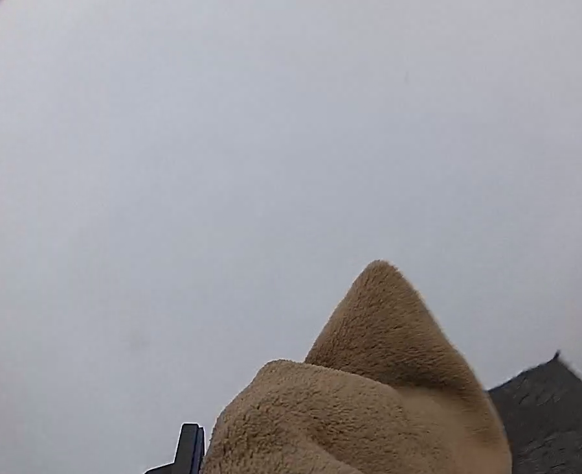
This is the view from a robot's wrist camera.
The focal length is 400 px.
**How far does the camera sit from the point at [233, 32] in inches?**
23.9

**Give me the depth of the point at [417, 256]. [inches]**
23.8

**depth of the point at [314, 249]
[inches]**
24.2

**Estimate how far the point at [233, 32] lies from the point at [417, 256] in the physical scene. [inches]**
18.3

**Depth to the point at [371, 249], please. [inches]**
24.0

